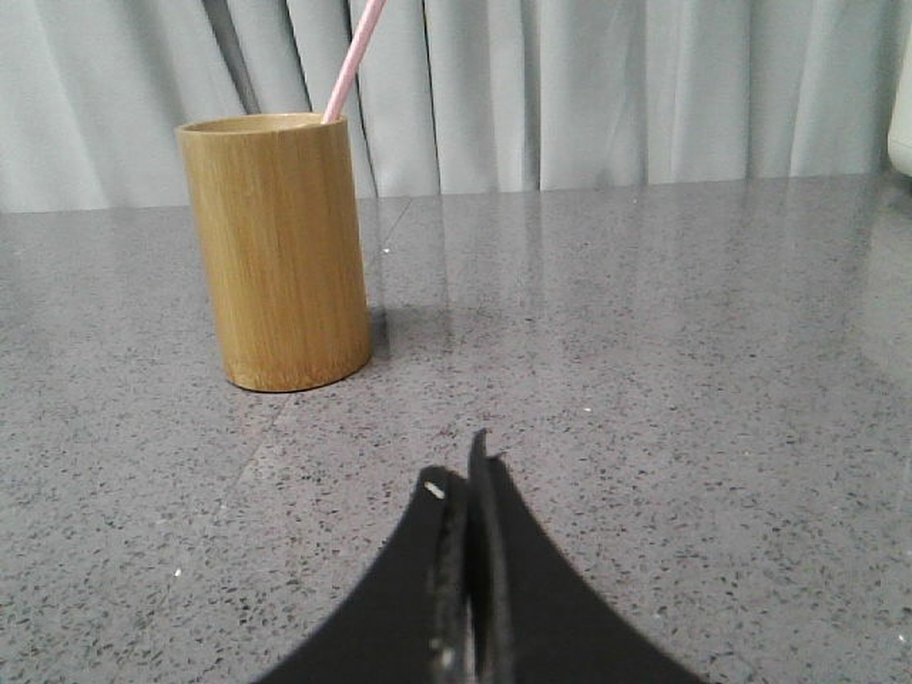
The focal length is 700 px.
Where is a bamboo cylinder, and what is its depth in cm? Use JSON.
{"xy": [278, 251], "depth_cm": 33.1}
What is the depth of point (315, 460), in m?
0.301
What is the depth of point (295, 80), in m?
0.738
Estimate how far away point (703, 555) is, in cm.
23.4
